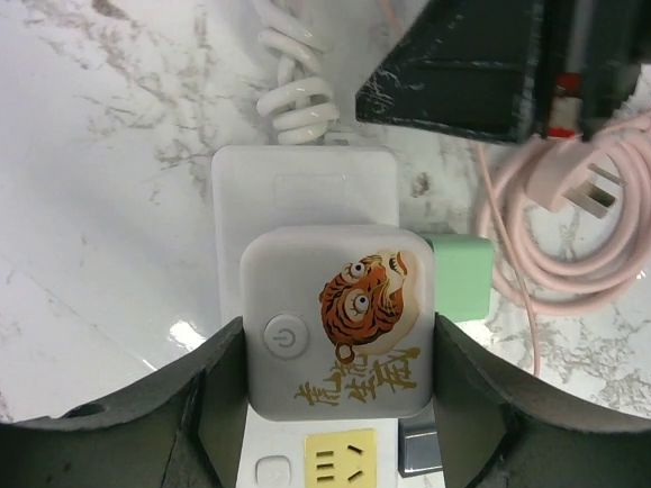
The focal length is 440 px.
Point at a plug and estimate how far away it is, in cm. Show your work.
Pixel: (561, 177)
Edges: (540, 159), (614, 202)
Apparent span = sqrt((614 - 540)^2 + (202 - 159)^2) = 86 px
Physical span ≈ 4.3 cm
Distance = focal length * physical span / apparent span = 440 * 4.3 / 86 = 22.0 cm
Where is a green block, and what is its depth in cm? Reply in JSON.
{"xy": [464, 258], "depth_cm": 20.2}
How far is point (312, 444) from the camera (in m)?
0.20
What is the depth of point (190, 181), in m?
0.21
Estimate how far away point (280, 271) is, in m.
0.12
